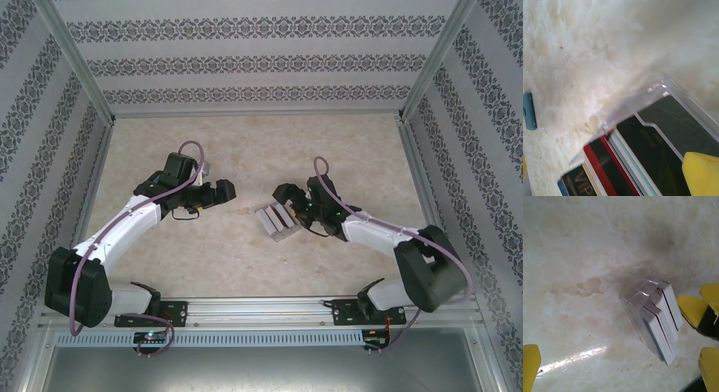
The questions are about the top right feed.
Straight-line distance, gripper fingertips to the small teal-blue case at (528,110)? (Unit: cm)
40.1 centimetres.

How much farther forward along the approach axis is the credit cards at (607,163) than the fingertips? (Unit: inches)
0.7 inches.

